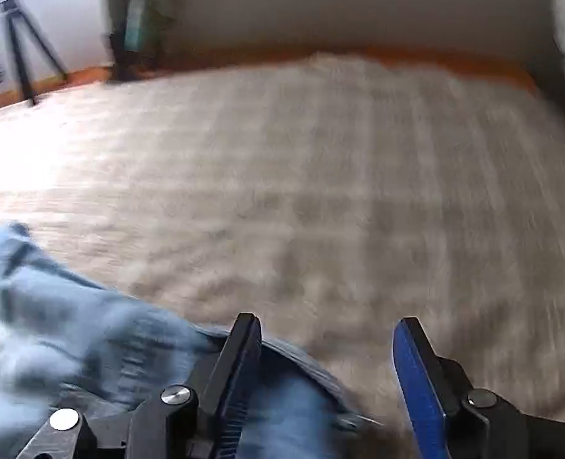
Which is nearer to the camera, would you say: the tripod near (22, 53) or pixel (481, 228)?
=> Pixel (481, 228)
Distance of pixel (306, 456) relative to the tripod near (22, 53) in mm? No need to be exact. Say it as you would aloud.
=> Six hundred fifty-six millimetres
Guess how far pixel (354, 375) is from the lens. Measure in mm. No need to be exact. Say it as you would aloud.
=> One hundred seventy-seven millimetres
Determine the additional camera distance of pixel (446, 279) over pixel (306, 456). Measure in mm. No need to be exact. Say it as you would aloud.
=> Seventy-eight millimetres
